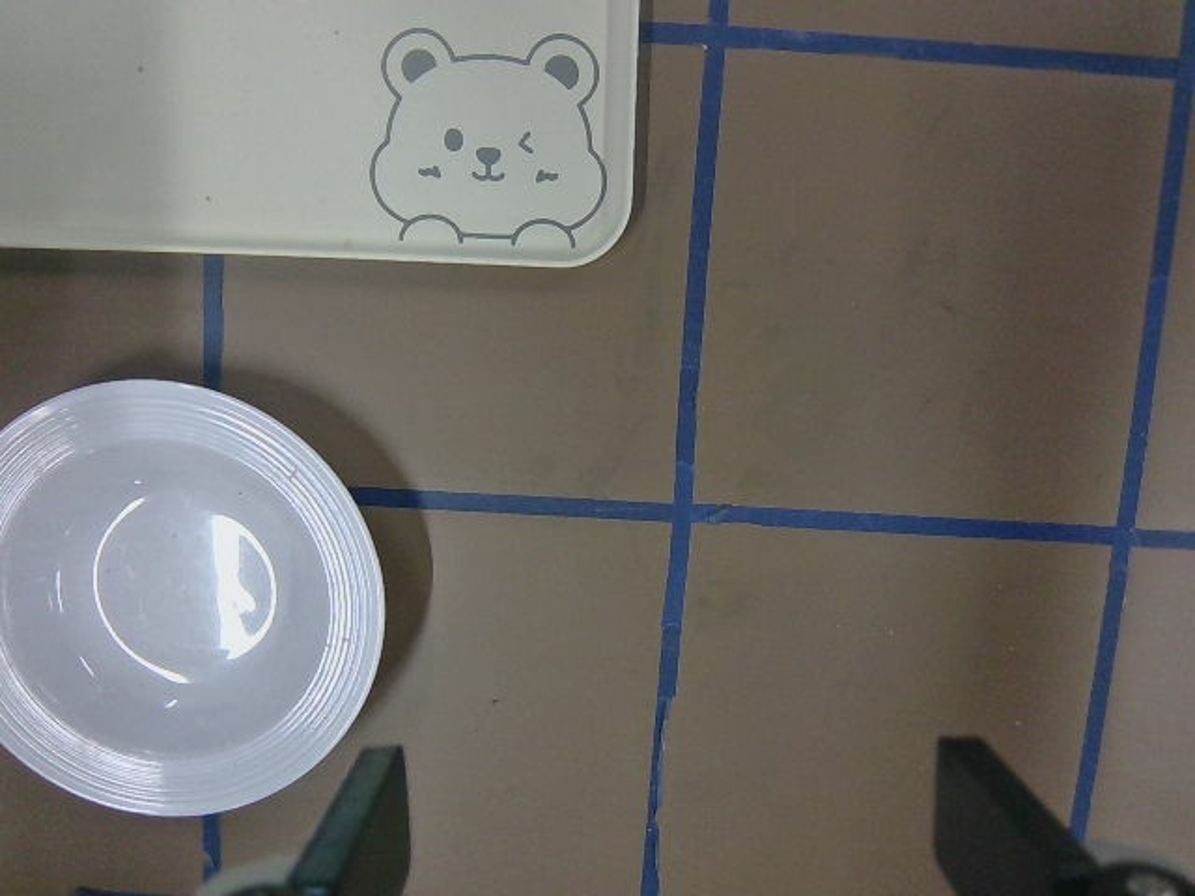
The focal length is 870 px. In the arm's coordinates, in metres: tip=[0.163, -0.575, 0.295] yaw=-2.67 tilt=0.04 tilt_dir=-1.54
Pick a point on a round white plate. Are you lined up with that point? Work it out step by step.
Round white plate: at (193, 607)
Spot straight below the gripper: (616, 514)
Offset right in the image: about -0.224 m
Offset up in the image: about -0.044 m
Image right, in the arm's axes = (cos(yaw), sin(yaw)) = (cos(-2.67), sin(-2.67)) = (-0.891, -0.454)
Image up, in the arm's axes = (-sin(yaw), cos(yaw)) = (0.454, -0.891)
Move = offset right * image right + offset up * image up = -0.224 * (-0.891, -0.454) + (-0.044) * (0.454, -0.891) = (0.180, 0.141) m
Goal = tip + move = (0.163, -0.575) + (0.180, 0.141) = (0.343, -0.434) m
Distance to move = sqrt(0.180^2 + 0.141^2) = 0.229 m
Lined up (within 0.02 m)? 0.229 >= 0.02, so no
